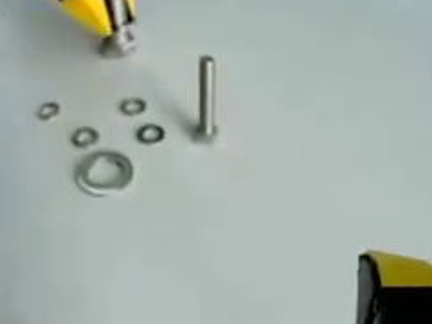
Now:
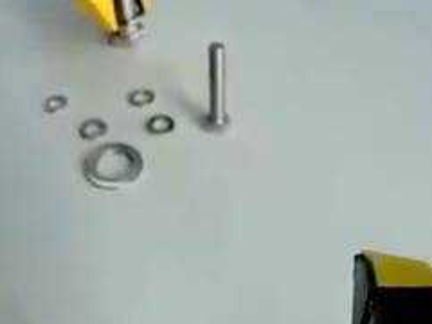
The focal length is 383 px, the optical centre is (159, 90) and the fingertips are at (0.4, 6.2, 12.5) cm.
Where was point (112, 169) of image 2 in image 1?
[102, 177]
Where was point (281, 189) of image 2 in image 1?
[267, 199]
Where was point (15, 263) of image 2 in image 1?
[9, 266]
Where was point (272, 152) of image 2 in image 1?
[259, 162]
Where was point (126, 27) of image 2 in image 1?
[117, 36]
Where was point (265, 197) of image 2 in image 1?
[251, 206]
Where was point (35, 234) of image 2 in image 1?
[28, 238]
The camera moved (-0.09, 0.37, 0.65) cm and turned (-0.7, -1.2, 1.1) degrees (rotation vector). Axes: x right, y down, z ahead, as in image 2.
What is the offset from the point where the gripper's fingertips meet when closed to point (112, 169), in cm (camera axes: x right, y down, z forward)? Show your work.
Match in image 1: (102, 177)
Lens distortion: small
With the camera's turn undone = (102, 177) rotated by (0.7, 1.2, -1.1) degrees = (112, 173)
Parallax in y = 173 - 169 = 4 px, too small to triangulate
Estimated depth ≈ 22.5 cm
Right of the camera ≈ -2.8 cm
Down from the camera ≈ 4.8 cm
Offset = (right, down, depth) - fingertips = (-2.8, 4.8, 22.5) - (0.4, 6.2, 12.5) = (-3.2, -1.4, 10.0) cm
Between the fingers? no
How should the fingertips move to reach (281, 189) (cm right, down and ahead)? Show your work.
Match in image 1: (267, 199)
Lens distortion: too large to triangulate
Estimated depth ≈ 20.0 cm
Right of the camera ≈ 6.8 cm
Down from the camera ≈ 5.5 cm
Offset = (right, down, depth) - fingertips = (6.8, 5.5, 20.0) - (0.4, 6.2, 12.5) = (6.4, -0.7, 7.5) cm
Between the fingers? no
